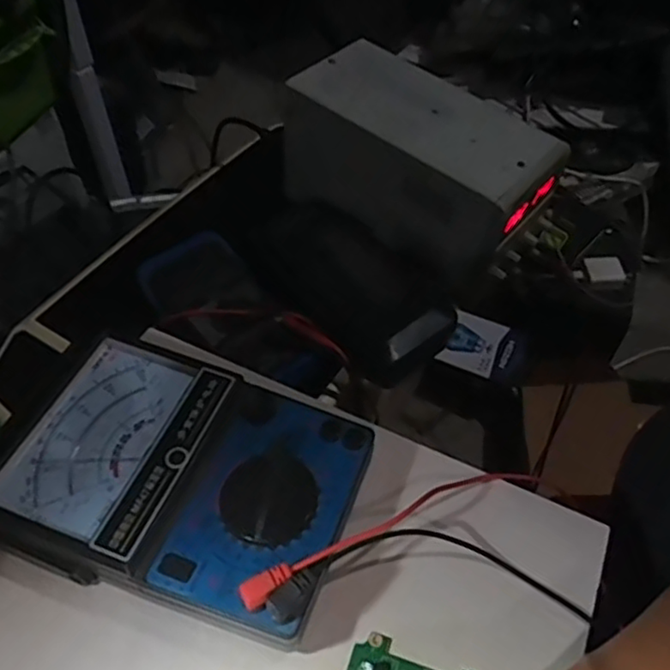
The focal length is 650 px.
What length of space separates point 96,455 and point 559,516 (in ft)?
0.797

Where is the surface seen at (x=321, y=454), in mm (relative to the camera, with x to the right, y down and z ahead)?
(-7, 60, 329)

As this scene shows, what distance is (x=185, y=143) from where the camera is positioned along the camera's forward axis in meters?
1.377

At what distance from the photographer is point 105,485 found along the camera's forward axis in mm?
319

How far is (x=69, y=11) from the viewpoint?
92.0 cm

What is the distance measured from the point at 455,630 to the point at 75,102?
3.116 ft

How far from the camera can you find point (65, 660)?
1.010 ft

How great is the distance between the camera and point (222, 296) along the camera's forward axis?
63.5cm

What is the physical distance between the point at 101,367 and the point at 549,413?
61.2 centimetres

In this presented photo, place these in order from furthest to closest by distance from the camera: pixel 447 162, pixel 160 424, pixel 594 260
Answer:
pixel 594 260, pixel 447 162, pixel 160 424

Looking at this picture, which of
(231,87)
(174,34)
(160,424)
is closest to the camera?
(160,424)

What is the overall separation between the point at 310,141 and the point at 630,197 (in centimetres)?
59.0

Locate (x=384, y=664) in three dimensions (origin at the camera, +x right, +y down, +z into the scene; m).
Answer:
(0.023, 0.151, 0.304)

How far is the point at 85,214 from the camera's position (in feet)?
2.838

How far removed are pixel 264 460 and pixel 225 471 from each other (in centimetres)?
2.0

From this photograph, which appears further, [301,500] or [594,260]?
[594,260]

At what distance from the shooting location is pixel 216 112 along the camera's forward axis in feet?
4.389

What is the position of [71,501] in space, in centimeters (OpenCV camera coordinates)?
(-12.4, 7.8, 31.5)

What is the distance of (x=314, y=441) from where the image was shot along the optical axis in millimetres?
334

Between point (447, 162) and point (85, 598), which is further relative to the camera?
point (447, 162)

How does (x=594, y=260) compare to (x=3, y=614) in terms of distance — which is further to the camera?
(x=594, y=260)

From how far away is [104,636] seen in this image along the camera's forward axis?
314mm

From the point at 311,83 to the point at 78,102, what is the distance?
53.4cm
